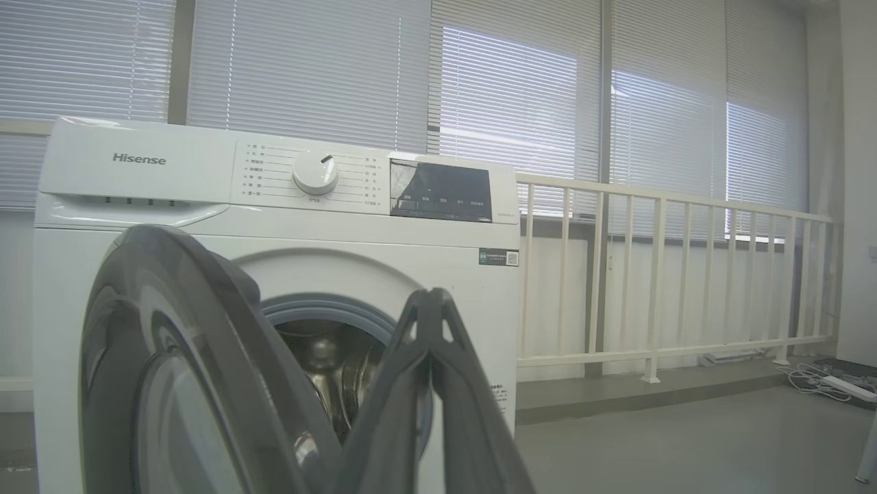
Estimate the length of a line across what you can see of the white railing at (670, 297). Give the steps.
Physical size ≈ 72.9 cm
Edge pixels: (663, 358), (682, 194)
Size in pixels = √((682 − 663)² + (358 − 194)²) = 165 px
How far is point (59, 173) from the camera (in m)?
0.34
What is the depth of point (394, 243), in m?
0.45
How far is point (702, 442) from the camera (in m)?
1.17
